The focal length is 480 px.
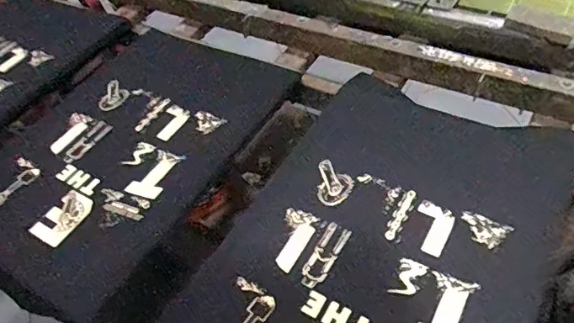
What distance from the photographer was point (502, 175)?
854 mm

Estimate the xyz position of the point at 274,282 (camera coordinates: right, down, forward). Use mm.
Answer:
(-17, 165, 660)

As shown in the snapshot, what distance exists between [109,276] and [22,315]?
3.562 feet

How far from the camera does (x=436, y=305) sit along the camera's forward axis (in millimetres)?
630

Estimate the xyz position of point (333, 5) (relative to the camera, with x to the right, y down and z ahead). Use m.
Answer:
(0.103, -0.347, 1.081)

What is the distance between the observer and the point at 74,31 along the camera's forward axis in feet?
3.990

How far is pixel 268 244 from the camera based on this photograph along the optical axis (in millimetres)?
702

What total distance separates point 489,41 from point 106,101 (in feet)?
2.470

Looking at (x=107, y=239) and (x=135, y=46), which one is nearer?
(x=107, y=239)

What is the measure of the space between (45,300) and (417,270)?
1.727ft

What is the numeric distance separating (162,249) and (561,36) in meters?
0.786

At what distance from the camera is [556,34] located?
90.0 centimetres

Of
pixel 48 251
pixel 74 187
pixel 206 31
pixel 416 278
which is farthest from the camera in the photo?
pixel 206 31

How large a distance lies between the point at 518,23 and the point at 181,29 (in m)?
0.729

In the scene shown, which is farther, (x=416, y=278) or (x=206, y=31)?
(x=206, y=31)

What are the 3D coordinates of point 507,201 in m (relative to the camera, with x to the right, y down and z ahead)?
(0.371, 0.067, 0.845)

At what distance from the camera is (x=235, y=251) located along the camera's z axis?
0.709 m

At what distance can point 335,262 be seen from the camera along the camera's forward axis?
2.224ft

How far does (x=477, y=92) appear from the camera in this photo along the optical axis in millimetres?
871

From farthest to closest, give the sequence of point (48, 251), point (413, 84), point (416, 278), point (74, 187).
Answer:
point (413, 84)
point (74, 187)
point (48, 251)
point (416, 278)

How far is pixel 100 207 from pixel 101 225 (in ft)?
0.111

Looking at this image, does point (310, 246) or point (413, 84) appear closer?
point (310, 246)

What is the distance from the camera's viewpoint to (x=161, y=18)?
1180mm
